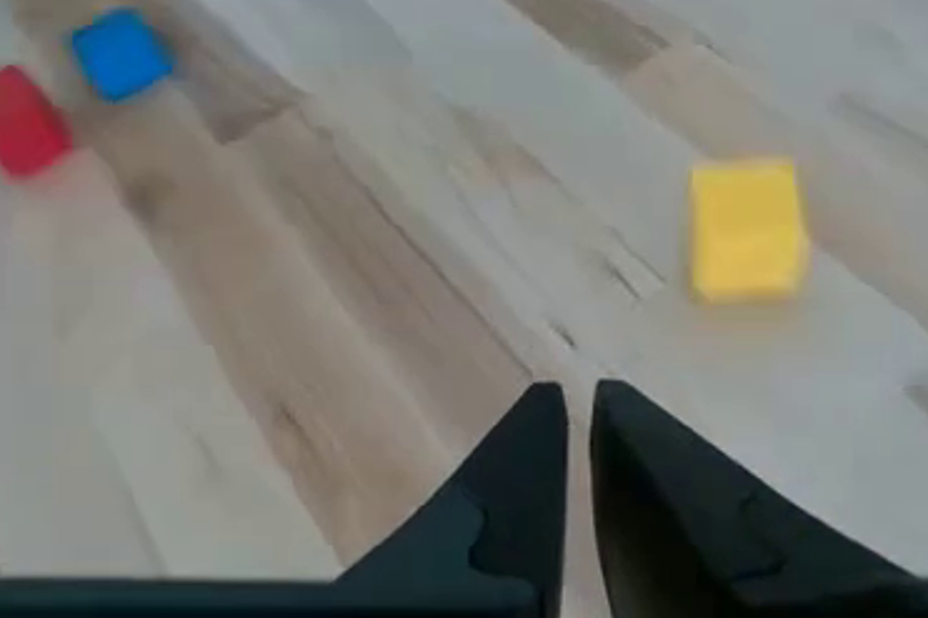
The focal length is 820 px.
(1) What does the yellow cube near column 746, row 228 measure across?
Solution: 3.2 cm
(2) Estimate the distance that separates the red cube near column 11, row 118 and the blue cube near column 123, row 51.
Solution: 5.3 cm
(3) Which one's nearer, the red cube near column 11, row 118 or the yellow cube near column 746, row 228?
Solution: the yellow cube
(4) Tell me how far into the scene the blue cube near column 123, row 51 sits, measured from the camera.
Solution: 34.2 cm
